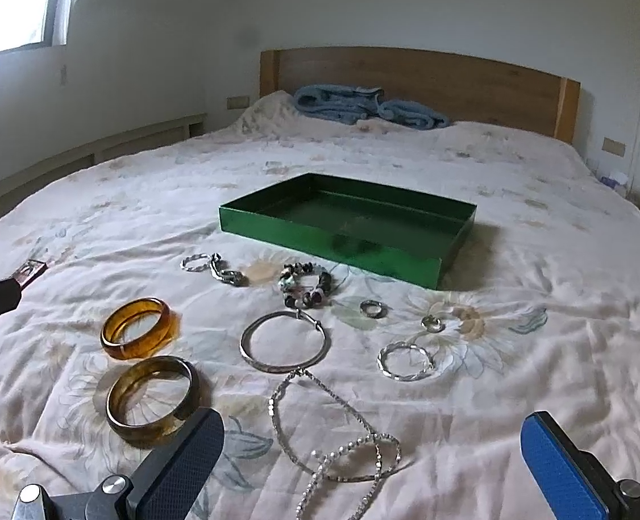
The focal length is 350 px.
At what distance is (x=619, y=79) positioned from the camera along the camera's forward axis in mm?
1305

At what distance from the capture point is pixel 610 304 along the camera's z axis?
294 mm

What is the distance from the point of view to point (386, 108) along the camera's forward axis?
60.54 inches

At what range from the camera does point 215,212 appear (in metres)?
0.540

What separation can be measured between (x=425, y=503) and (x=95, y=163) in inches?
74.28

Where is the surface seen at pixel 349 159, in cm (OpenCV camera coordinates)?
(7.3, -27.5, 92.7)

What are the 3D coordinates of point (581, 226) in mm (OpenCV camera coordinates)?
(486, -82, 527)

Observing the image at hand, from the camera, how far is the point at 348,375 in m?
0.235

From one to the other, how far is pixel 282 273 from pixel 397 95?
5.776ft

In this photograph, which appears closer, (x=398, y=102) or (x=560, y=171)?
(x=560, y=171)

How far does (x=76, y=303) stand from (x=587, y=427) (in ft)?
1.643

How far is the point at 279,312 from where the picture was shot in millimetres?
305

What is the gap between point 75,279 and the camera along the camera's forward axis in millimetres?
374

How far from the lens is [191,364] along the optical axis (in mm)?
234

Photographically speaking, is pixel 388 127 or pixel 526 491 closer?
pixel 526 491

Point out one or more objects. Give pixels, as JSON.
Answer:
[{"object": "small ring", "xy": [370, 309]}, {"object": "beaded bracelet", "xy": [307, 282]}, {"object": "dark olive bangle", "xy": [149, 429]}, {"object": "silver chain necklace", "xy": [331, 456]}, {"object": "thin silver hoop bangle", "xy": [246, 349]}, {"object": "amber bangle", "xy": [137, 349]}]

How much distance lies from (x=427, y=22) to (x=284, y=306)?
6.586 feet

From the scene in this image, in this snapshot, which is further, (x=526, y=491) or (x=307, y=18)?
(x=307, y=18)
